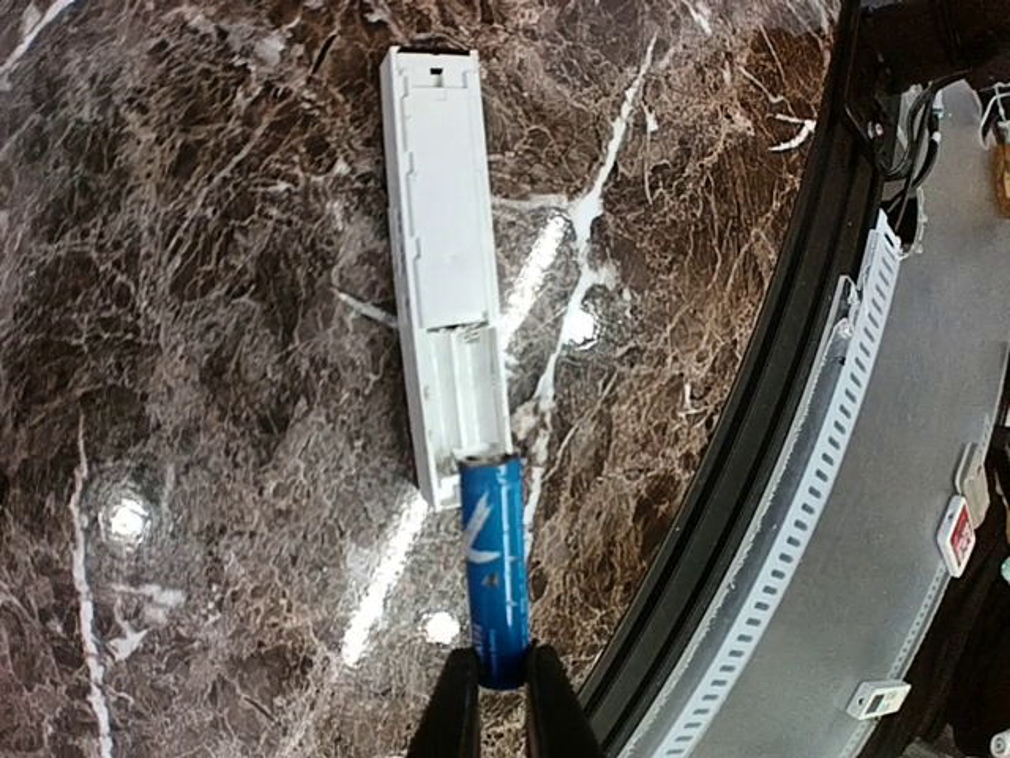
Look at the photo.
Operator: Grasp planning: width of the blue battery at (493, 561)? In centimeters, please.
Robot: 1.0 centimeters.
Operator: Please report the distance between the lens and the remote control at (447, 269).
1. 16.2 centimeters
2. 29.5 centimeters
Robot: 1. 16.2 centimeters
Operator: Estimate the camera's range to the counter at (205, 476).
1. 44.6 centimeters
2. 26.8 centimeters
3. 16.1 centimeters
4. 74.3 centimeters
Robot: 3. 16.1 centimeters
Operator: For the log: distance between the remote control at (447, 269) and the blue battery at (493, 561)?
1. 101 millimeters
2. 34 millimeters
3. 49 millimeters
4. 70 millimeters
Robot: 1. 101 millimeters
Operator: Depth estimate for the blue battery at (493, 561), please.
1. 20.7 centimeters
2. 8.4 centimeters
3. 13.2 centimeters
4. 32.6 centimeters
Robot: 2. 8.4 centimeters
